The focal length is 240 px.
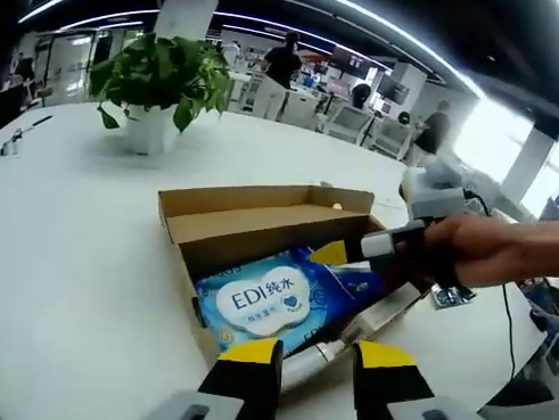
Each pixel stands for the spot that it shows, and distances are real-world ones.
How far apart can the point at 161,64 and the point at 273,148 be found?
46.4cm

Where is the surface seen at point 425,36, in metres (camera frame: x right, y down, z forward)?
(2.371, -3.211, 2.856)

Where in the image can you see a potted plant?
(161,75)

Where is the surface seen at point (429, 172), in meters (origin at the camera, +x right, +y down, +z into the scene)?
(0.154, -0.043, 0.212)

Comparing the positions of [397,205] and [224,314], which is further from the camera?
[397,205]

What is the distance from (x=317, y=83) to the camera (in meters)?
4.883

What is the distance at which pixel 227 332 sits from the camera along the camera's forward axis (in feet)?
0.672

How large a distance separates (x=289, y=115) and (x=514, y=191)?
4067 millimetres

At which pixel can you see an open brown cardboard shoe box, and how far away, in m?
(256, 233), 0.259 m

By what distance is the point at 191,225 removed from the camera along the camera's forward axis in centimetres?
28.0

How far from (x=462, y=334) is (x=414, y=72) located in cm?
619.1

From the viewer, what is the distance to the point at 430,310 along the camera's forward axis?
33.4cm

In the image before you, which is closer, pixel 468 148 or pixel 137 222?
pixel 137 222

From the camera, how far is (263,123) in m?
0.981

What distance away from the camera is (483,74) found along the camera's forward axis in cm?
261.6

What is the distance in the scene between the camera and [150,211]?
1.202 feet

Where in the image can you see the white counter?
(44, 264)

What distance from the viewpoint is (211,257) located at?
0.242 meters

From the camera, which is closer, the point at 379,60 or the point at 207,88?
the point at 207,88

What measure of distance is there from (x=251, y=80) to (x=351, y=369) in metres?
3.072
